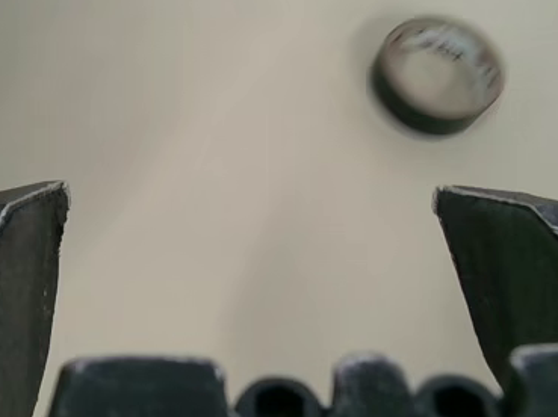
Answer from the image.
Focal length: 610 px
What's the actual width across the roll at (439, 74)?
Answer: 2.0 in
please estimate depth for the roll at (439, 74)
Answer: 10.1 in
